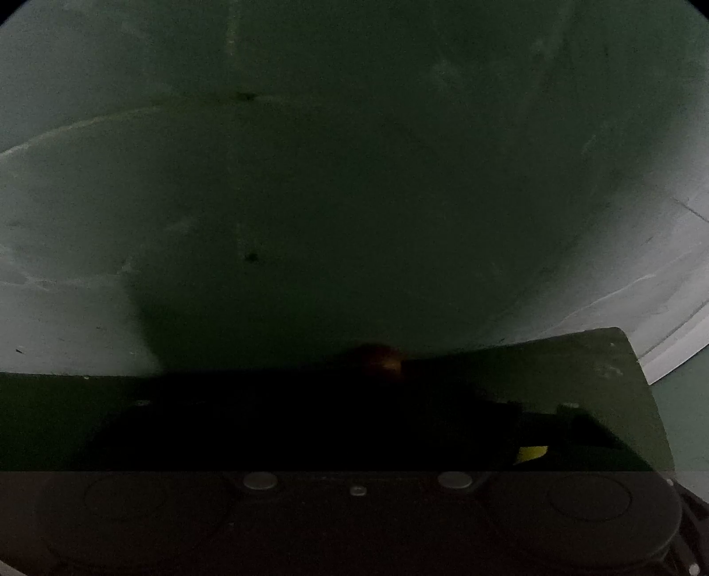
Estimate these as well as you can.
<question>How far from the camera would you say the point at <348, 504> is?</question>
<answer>0.052 m</answer>
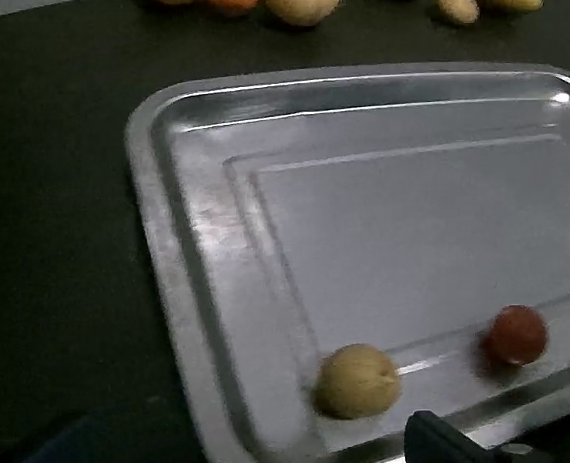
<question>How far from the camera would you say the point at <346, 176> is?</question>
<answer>0.267 m</answer>
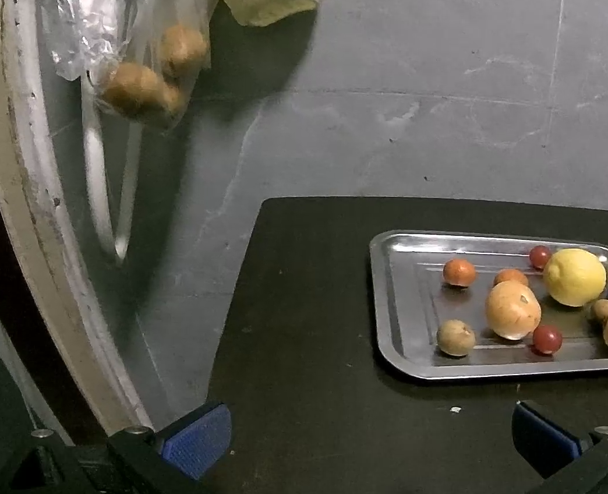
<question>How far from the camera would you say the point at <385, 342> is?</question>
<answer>0.310 m</answer>
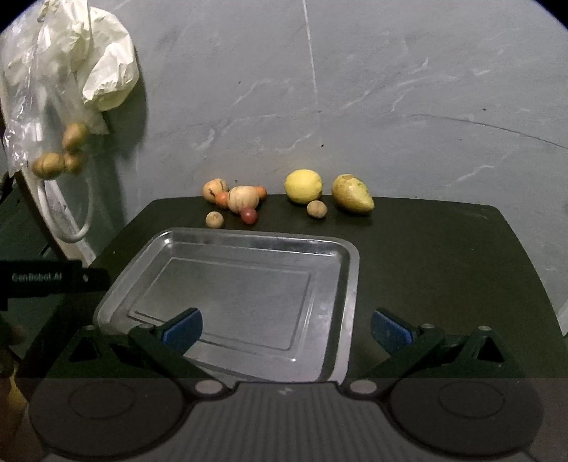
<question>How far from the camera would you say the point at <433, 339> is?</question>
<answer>0.075 m</answer>
